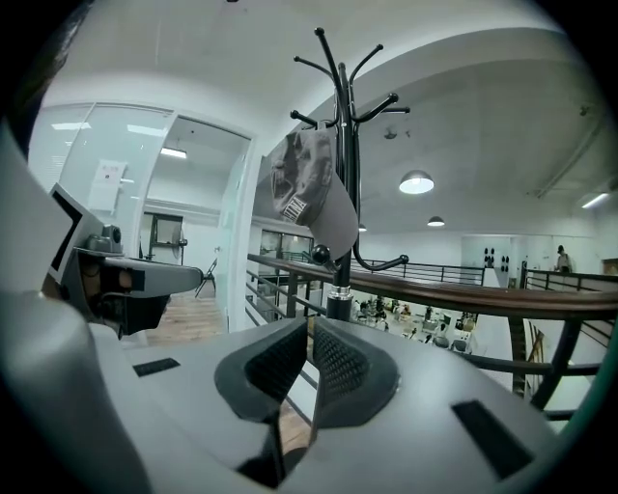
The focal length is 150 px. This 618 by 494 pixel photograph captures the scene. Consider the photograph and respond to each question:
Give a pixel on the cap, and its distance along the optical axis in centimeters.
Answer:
(314,189), 21.9 centimeters

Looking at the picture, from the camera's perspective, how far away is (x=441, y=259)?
13.503ft

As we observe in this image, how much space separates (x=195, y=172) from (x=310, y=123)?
4346mm

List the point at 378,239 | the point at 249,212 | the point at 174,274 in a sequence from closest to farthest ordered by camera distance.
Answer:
the point at 174,274, the point at 249,212, the point at 378,239

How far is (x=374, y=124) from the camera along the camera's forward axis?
1844 mm

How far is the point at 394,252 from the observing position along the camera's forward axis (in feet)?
18.220

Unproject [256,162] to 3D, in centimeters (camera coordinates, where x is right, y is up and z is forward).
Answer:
(-59.8, 94.1, 146.3)

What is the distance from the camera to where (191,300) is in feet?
7.136

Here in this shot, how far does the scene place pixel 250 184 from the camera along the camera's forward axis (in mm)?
1437

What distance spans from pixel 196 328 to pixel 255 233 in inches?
150.76

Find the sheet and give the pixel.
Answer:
(107, 181)

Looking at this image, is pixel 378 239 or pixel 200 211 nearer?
pixel 200 211

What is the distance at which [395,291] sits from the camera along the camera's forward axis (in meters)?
0.468

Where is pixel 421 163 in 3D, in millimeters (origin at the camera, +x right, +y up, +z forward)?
(2349, 1732, 2378)

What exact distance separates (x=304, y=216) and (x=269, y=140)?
186.0cm

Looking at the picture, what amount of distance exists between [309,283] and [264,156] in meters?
5.695

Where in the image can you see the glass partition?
(68, 160)

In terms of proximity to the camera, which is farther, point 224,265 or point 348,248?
point 224,265

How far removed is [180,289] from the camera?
116mm

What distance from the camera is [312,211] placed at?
0.754 feet
